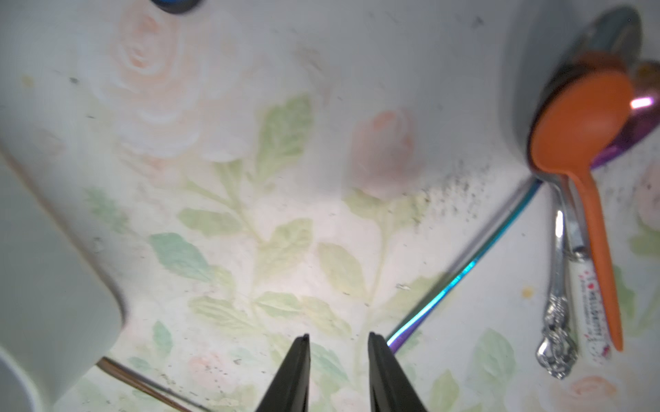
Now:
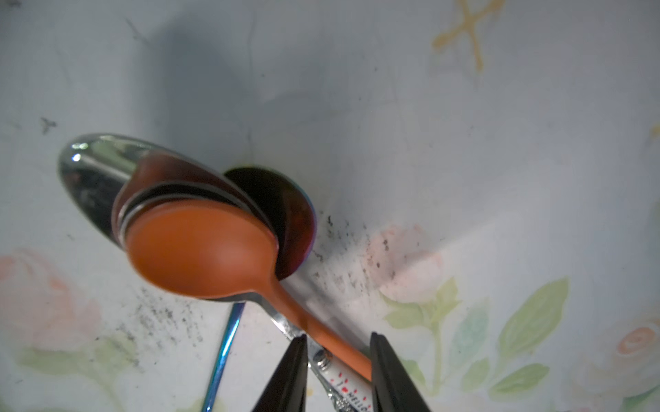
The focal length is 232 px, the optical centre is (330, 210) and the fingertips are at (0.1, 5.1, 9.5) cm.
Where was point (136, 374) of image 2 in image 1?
[411, 233]
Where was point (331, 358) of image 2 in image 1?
[590, 254]
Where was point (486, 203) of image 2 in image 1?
out of view
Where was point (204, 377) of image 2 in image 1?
[456, 253]
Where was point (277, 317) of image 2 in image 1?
[562, 206]
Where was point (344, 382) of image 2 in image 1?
[594, 279]
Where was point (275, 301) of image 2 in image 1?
[581, 188]
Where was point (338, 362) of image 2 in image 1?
[592, 261]
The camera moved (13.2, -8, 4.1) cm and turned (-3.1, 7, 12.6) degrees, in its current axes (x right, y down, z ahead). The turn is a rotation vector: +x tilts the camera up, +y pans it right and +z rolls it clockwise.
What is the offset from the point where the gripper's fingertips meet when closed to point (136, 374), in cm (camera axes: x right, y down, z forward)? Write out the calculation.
Match in image 1: (411, 233)
Lens distortion: small
With the camera's turn undone = (411, 233) rotated by (3.1, -7, -12.6) degrees = (382, 205)
Shift in x = 382 − 136 = 246 px
Pixels from centre = 382 − 330 = 52 px
Depth = (focal length × move right − pixels from centre × move ahead) / shift = (232 × 13.2 − 52 × 4.1) / 246 = (3062.4 − 213.2) / 246 = 2849.2 / 246 = 11.6 cm
Right of the camera ≈ -9.8 cm
Down from the camera ≈ 7.7 cm
From the fingertips = (right, down, depth) − fingertips = (-9.8, 7.7, 11.6) − (0.1, 5.1, 9.5) = (-9.9, 2.6, 2.1) cm
Between the fingers? no
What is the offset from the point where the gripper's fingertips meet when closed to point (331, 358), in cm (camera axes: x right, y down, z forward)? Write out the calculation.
Match in image 1: (590, 254)
Lens distortion: small
With the camera's turn undone = (590, 254) rotated by (3.1, -7, -12.6) degrees = (535, 189)
Shift in x = 535 − 331 = 204 px
Pixels from centre = 535 − 330 = 205 px
Depth = (focal length × move right − pixels from centre × move ahead) / shift = (232 × 13.2 − 205 × 4.1) / 204 = (3062.4 − 840.5) / 204 = 2221.9 / 204 = 10.9 cm
Right of the camera ≈ 0.0 cm
Down from the camera ≈ 6.5 cm
From the fingertips = (right, down, depth) − fingertips = (0.0, 6.5, 10.9) − (0.1, 5.1, 9.5) = (-0.1, 1.4, 1.4) cm
Between the fingers? no
